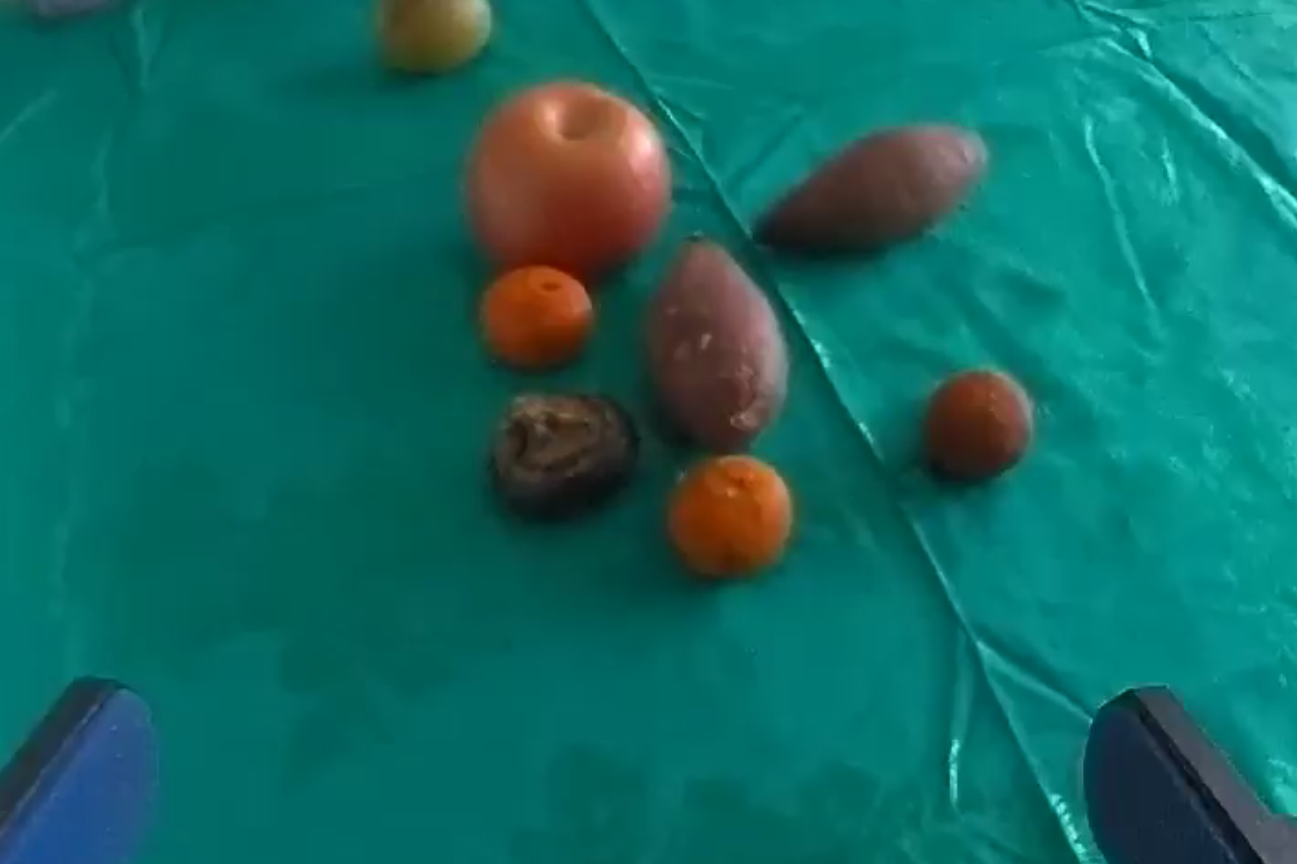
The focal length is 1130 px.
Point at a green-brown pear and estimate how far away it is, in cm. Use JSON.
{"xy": [433, 17], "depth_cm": 46.4}
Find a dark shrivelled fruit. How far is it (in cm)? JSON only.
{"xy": [561, 452], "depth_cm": 30.5}
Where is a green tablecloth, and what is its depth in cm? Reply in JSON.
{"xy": [448, 808], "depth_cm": 25.5}
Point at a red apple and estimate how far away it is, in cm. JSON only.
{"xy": [567, 178], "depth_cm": 35.0}
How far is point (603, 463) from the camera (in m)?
0.307
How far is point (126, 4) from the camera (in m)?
0.573
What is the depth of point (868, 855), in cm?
24.2
